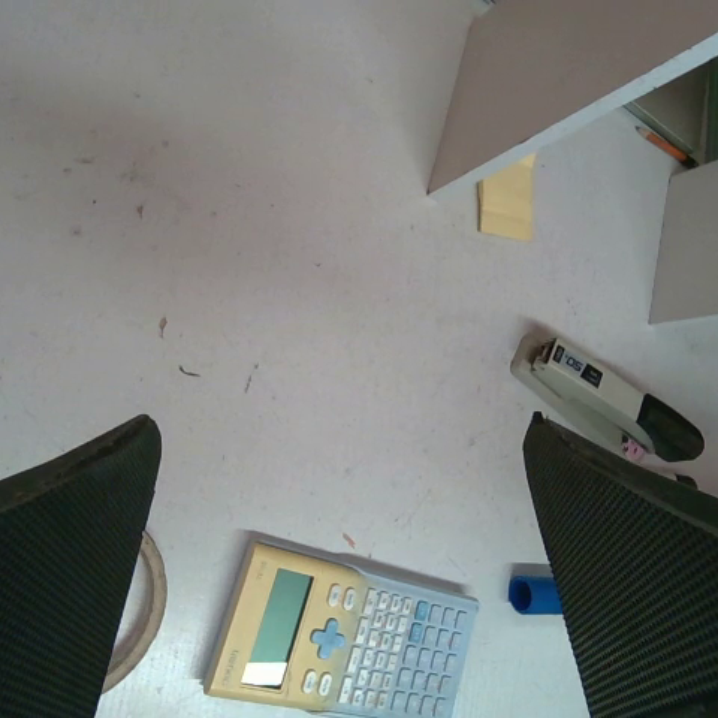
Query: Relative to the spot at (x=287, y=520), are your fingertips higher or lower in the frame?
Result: higher
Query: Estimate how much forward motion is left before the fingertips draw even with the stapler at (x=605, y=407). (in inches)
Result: 6.1 in
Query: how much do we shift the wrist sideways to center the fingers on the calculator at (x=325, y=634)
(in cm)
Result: left by 1.0 cm
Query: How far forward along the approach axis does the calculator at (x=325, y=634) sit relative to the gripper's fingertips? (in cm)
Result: 0.8 cm
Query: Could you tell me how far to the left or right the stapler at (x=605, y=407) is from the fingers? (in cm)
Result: right by 18.4 cm
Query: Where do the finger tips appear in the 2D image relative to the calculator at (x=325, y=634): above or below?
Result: above
